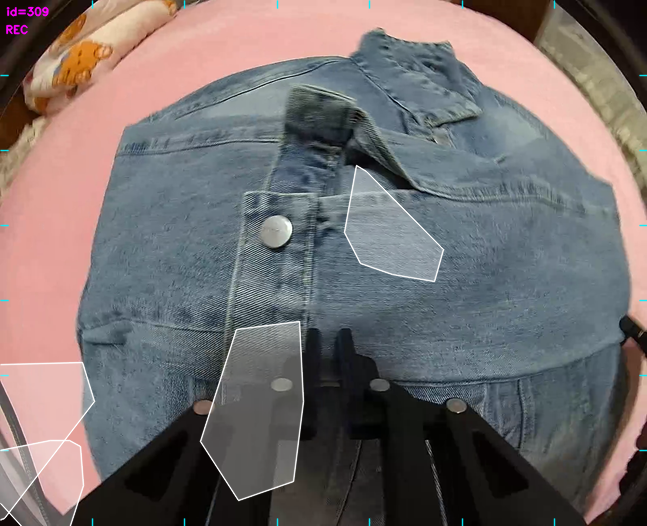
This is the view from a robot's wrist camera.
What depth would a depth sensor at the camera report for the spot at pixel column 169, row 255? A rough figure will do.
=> 13 cm
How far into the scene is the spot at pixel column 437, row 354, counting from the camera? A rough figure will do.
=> 11 cm
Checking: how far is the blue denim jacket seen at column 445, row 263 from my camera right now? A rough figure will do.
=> 12 cm
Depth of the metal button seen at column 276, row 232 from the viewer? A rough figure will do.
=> 13 cm
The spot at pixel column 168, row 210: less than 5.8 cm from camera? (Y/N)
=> N
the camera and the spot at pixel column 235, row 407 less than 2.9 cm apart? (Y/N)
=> N
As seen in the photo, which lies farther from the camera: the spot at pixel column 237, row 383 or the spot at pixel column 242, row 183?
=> the spot at pixel column 242, row 183
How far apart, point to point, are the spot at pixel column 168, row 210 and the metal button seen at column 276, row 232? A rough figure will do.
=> 8 cm
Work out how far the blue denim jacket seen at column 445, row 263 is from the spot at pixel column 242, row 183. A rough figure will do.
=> 13 cm
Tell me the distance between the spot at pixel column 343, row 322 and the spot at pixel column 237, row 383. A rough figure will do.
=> 6 cm
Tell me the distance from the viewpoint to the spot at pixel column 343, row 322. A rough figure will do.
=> 12 cm
